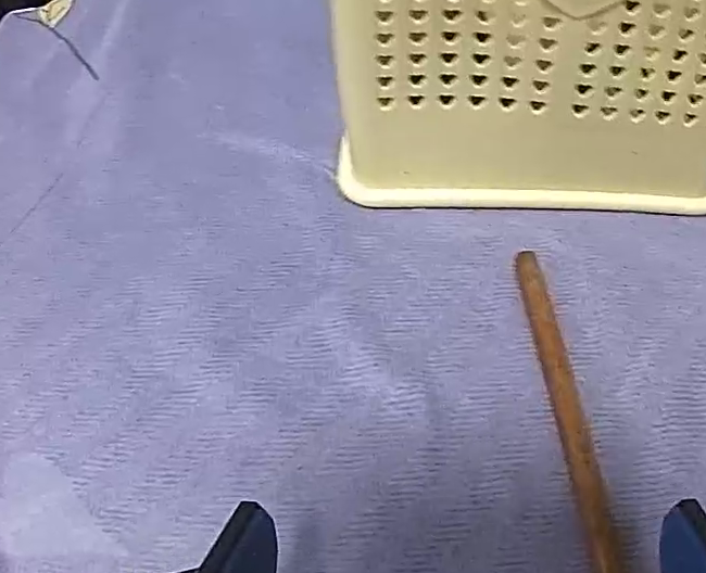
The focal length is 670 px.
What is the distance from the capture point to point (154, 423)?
16.4cm

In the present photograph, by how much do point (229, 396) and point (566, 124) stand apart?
123mm

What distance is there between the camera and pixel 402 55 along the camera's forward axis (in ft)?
0.579

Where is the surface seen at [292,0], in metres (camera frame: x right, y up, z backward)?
(-0.035, 0.148, -0.325)

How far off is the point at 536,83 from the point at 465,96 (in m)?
0.021

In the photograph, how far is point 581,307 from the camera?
18.0 centimetres

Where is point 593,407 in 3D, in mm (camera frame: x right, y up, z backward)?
(60, -30, -157)

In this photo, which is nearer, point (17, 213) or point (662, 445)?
point (662, 445)

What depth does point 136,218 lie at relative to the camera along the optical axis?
218mm

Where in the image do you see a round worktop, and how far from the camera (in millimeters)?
[118, 307], 192 millimeters

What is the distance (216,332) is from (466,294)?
0.070 m

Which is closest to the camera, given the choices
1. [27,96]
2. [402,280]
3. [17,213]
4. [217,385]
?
[217,385]

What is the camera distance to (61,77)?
293 millimetres

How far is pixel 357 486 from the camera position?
149 millimetres

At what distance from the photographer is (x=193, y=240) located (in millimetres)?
209

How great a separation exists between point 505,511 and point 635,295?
79mm

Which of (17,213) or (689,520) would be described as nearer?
(689,520)

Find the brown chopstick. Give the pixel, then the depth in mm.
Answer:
(585, 457), 144 mm

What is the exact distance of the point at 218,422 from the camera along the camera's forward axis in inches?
6.44
